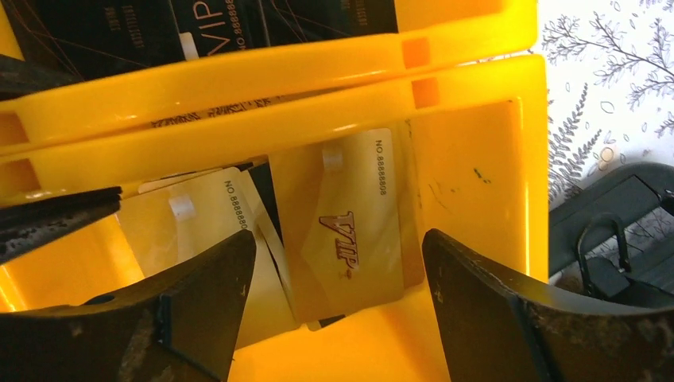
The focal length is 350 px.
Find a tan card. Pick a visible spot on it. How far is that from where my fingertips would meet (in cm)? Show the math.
Where the fingertips would meet: at (338, 237), depth ≈ 14.9 cm
Tan card: at (333, 175), depth ≈ 14.9 cm
Ahead = object depth - fingertip depth = 14.9 - 14.9 = 0.0 cm
Right of the fingertips ≈ -0.2 cm
Down from the fingertips ≈ -2.7 cm
Straight-line distance = √(ahead² + right² + down²) = √(0.0² + (-0.2)² + (-2.7)²) = 2.7 cm
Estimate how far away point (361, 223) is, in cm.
15.7
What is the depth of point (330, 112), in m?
0.087
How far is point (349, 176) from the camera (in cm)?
15.0
